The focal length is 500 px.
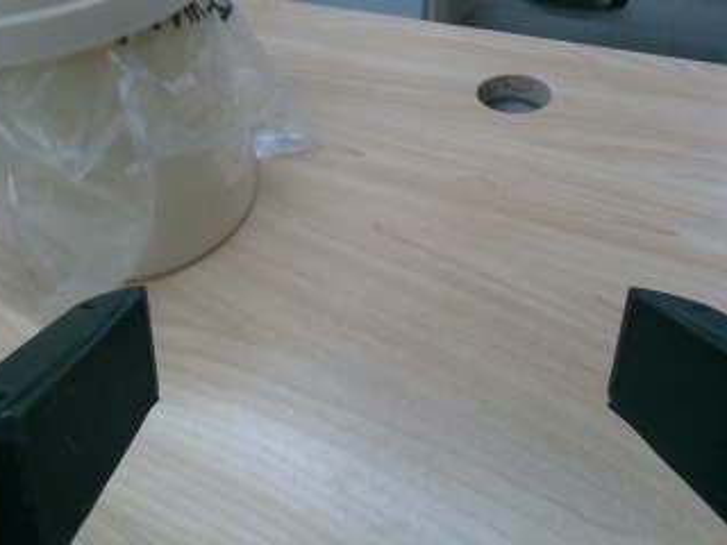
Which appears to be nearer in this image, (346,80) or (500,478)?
(500,478)

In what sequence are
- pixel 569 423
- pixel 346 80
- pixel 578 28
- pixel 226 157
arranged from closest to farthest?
pixel 569 423, pixel 226 157, pixel 346 80, pixel 578 28

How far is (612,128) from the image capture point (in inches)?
12.33

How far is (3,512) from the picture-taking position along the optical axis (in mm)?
58

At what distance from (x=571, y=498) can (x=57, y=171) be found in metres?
0.226

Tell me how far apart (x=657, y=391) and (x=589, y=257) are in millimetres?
175

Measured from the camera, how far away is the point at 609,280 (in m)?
0.239

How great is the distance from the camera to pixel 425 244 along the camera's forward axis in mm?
261

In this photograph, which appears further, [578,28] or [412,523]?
[578,28]

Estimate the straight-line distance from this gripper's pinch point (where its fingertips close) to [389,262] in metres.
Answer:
0.143

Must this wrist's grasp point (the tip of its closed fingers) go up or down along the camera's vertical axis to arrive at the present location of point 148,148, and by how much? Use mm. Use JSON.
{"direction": "up", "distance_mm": 54}

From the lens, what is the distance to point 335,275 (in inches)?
9.89

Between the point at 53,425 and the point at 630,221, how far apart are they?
27.2cm

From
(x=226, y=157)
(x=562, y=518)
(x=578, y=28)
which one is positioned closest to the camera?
(x=562, y=518)

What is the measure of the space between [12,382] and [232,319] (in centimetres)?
17.9

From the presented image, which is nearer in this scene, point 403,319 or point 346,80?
point 403,319

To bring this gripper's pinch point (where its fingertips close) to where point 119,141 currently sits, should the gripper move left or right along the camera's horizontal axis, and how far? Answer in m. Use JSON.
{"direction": "left", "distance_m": 0.097}

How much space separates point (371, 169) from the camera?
0.996 ft

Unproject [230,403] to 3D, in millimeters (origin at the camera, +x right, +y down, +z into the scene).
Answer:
(-58, 56, 210)

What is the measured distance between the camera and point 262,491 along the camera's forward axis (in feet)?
0.611

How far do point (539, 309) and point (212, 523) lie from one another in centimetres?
16.4

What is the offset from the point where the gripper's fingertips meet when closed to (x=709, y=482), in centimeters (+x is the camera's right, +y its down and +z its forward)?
(5.0, 2.6, -3.5)

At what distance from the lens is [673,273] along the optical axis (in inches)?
9.44

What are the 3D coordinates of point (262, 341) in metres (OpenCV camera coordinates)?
(-0.048, 0.032, 0.229)

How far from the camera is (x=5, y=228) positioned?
0.210m

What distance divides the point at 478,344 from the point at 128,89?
176 mm

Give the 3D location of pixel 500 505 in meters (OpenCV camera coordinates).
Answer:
(0.049, 0.084, 0.179)
